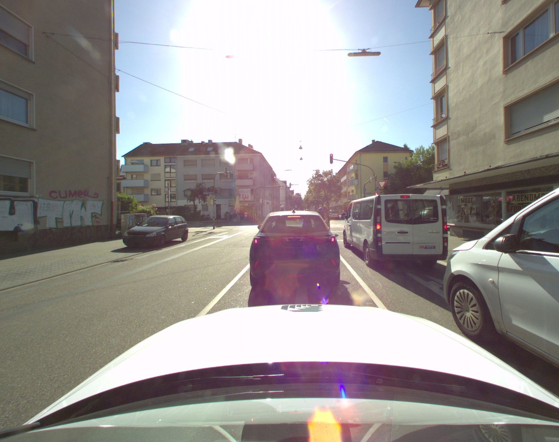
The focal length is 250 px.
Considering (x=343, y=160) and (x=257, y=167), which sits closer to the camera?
(x=343, y=160)

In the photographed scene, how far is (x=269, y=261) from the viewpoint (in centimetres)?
469

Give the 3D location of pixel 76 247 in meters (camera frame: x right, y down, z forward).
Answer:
(-8.98, 1.13, 12.06)

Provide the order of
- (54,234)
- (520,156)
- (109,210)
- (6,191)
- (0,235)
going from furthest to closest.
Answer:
(109,210), (54,234), (6,191), (0,235), (520,156)

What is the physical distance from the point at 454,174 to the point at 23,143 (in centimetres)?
1957

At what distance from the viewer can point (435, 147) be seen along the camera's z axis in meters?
14.5

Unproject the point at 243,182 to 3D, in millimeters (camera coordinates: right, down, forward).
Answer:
(-6354, -6941, 46340)

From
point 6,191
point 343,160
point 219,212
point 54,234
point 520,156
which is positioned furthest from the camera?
point 219,212

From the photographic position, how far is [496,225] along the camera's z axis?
2564 millimetres

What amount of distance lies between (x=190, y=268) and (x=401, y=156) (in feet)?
154

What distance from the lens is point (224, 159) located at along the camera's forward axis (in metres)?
48.1

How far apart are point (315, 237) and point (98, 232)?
14.2 m

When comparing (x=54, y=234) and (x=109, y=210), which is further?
(x=109, y=210)

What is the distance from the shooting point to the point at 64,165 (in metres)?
12.4

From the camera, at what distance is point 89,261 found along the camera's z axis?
894 cm

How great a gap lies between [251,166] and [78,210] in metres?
34.6

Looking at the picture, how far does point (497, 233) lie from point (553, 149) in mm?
8460

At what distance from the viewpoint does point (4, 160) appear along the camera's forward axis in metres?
10.1

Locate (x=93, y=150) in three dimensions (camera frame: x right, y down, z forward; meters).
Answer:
(-9.76, -3.72, 13.97)

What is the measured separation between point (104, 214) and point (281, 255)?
1404 centimetres

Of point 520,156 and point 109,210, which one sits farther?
point 109,210

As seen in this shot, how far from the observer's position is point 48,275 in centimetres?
724

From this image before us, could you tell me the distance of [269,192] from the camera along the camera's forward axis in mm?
59253
